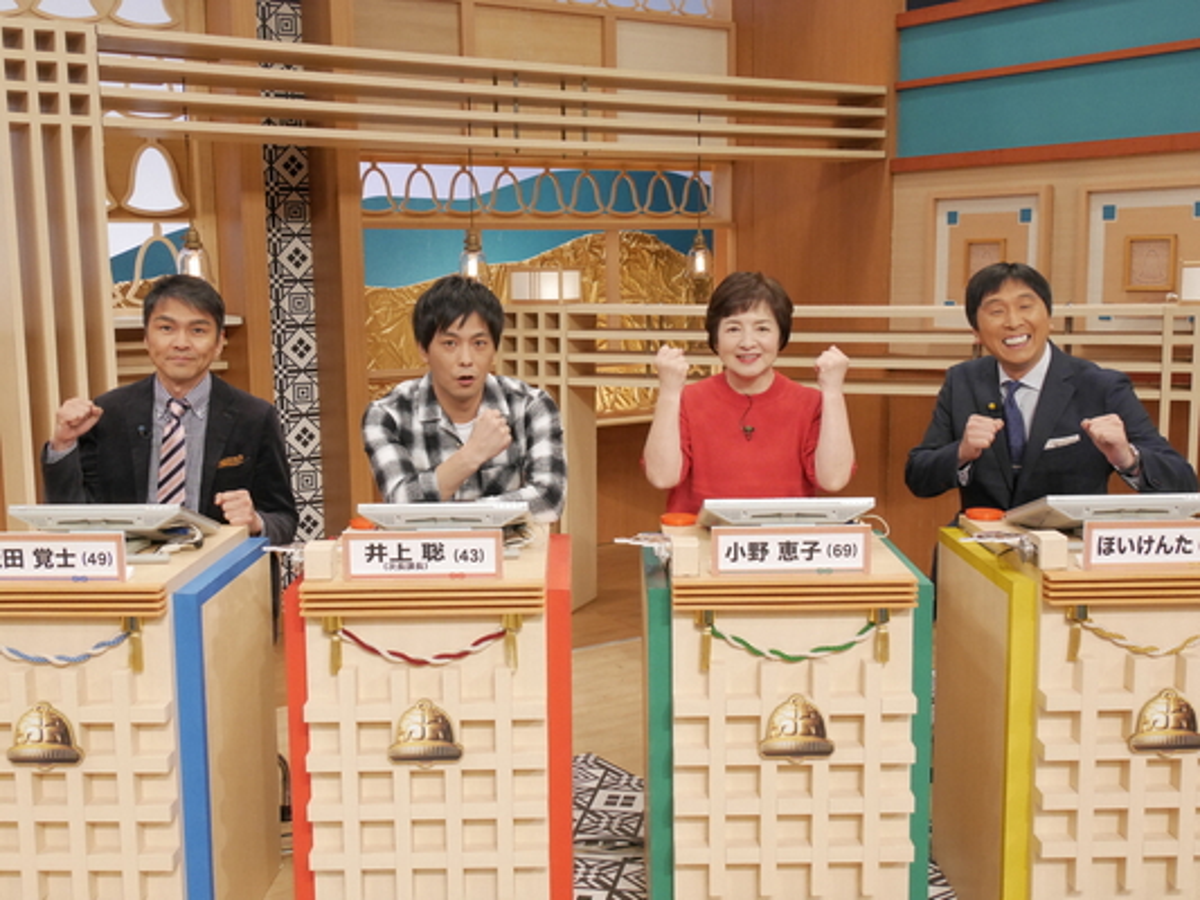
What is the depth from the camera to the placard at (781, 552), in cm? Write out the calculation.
Opposite edges: (711, 550), (870, 547)
True size across the line of sight: about 30.2 cm
Apparent size = sqrt((870 - 711)^2 + (550 - 547)^2) = 159 px
Focal length: about 1450 px
Depth = focal length * true size / apparent size = 1450 * 30.2 / 159 = 275.4 cm
